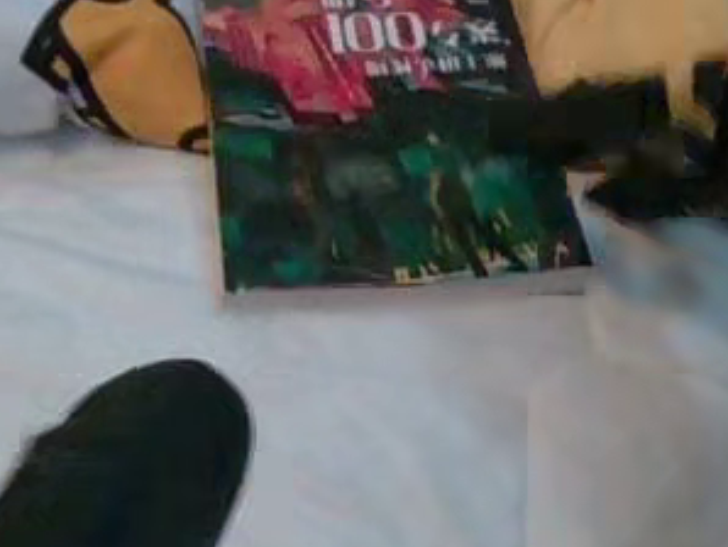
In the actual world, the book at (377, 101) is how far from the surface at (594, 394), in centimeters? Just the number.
15.0

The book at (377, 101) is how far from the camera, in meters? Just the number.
0.419

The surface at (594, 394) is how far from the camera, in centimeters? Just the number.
36.8

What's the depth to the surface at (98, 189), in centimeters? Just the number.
39.9

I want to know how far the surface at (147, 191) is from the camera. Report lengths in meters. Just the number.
0.400

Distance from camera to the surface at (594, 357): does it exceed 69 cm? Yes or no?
No.

